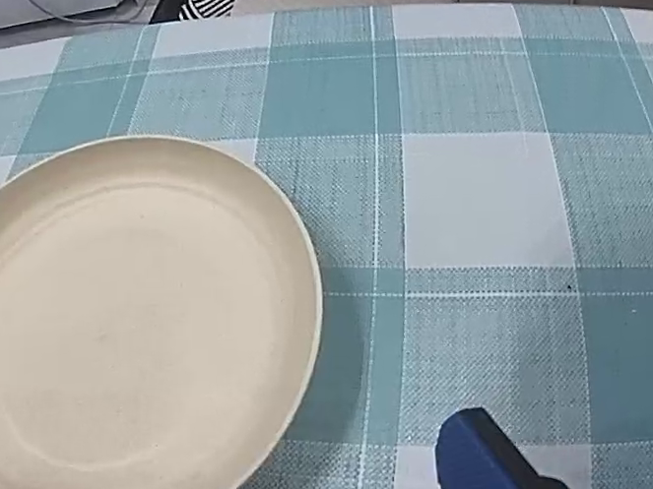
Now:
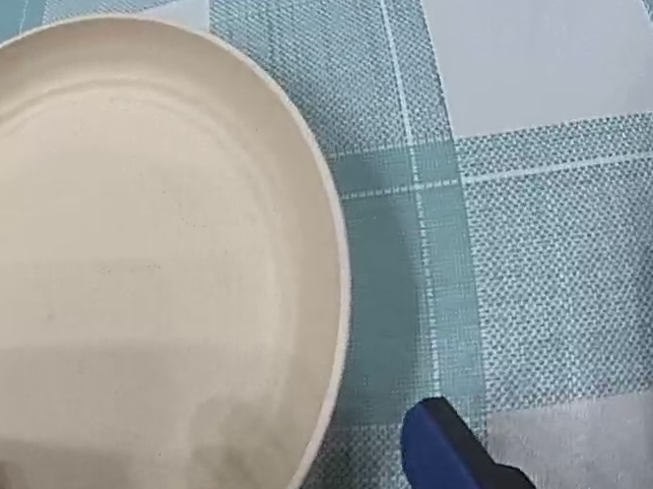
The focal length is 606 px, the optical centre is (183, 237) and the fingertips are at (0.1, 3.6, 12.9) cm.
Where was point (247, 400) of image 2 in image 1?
[233, 414]
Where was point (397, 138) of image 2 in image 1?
[368, 261]
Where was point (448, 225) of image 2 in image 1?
[390, 322]
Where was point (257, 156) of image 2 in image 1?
[273, 257]
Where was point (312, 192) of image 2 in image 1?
[306, 287]
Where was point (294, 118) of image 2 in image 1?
[304, 236]
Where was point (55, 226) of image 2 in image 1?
[113, 278]
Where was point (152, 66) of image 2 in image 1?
[209, 182]
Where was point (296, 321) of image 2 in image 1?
[277, 368]
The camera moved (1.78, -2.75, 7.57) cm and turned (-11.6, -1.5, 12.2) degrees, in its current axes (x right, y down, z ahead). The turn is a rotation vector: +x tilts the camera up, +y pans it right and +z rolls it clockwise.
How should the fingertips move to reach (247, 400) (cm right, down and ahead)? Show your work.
In image 1: (233, 414)
Lens distortion: small
Without the rotation = (233, 414) rotated by (11.6, 1.5, -12.2) degrees = (269, 272)
Shift in y = 272 − 400 = -128 px
Pixels from centre = 272 − 237 = 35 px
Depth = (focal length × move down − pixels from centre × move ahead) ÷ shift = (606 × (-2.75) − 35 × 7.57) ÷ (-128) = (-1666.5 − 264.95) ÷ (-128) = -1931.45 ÷ (-128) = 15.1 cm
Right of the camera = (x − centre x) × depth ÷ focal length = (247 − 183) × 15.1 ÷ 606 = 1.6 cm
Down from the camera = (y − centre y) × depth ÷ focal length = (400 − 237) × 15.1 ÷ 606 = 4.1 cm
From the fingertips = (right, down, depth) − fingertips = (1.6, 4.1, 15.1) − (0.1, 3.6, 12.9) = (1.5, 0.5, 2.2) cm
Would closing now pinch that exact spot? no
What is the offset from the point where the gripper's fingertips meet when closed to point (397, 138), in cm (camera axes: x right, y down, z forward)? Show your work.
In image 1: (368, 261)
Lens distortion: too large to triangulate
Depth by eye ≈ 15.9 cm
Right of the camera ≈ 5.9 cm
Down from the camera ≈ -2.8 cm
From the fingertips = (right, down, depth) − fingertips = (5.9, -2.8, 15.9) − (0.1, 3.6, 12.9) = (5.8, -6.4, 3.0) cm
Would closing now pinch that exact spot? no
